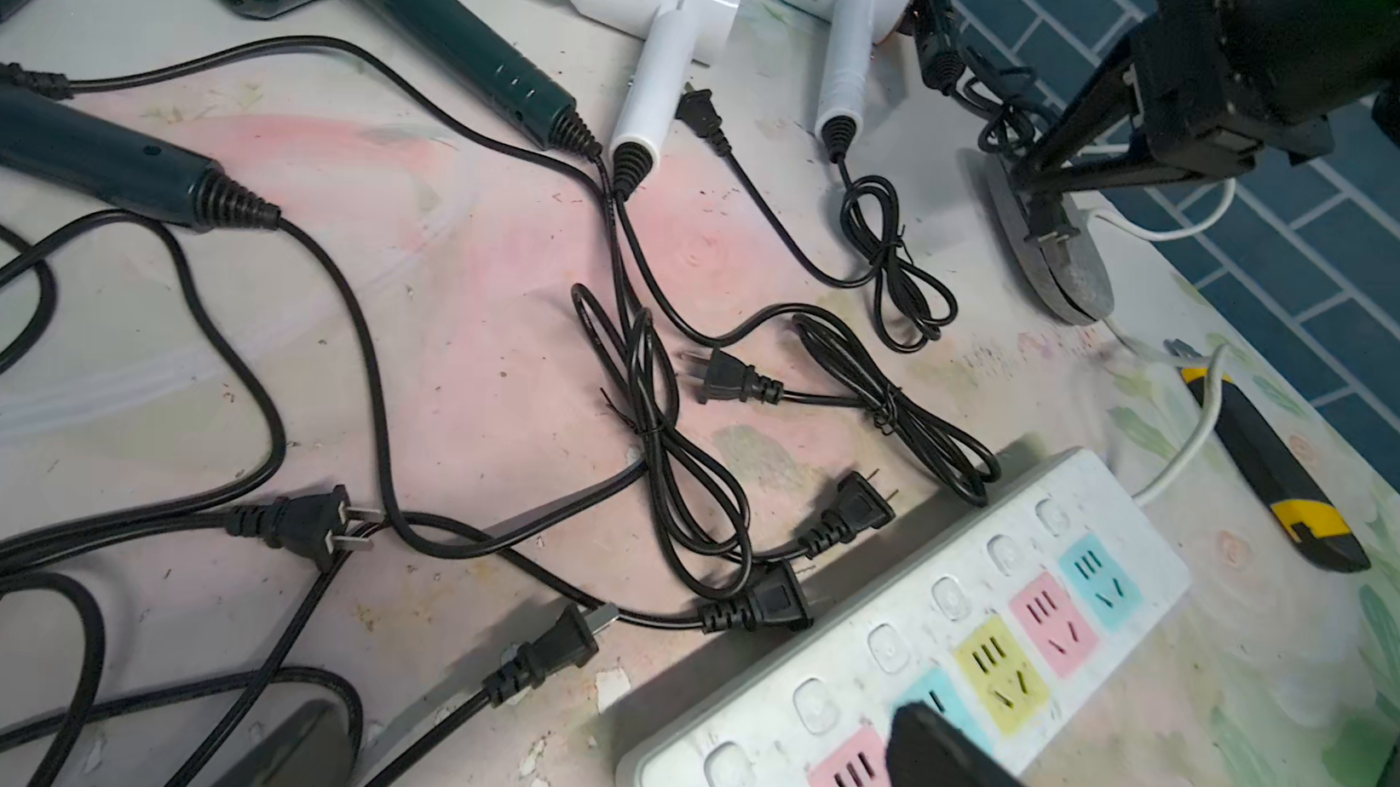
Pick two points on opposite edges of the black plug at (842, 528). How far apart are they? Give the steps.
Physical size ≈ 3.8 cm
Endpoints: (825, 550), (875, 489)
Apparent size = sqrt((875 - 825)^2 + (550 - 489)^2) = 79 px
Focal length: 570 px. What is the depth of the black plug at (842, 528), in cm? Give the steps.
Distance = focal length * physical size / apparent size = 570 * 3.8 / 79 = 27.4 cm
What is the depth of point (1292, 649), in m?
0.321
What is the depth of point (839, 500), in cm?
27.3
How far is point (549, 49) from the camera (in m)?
0.393
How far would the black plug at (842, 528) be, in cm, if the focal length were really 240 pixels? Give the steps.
Distance = focal length * physical size / apparent size = 240 * 3.8 / 79 = 11.5 cm
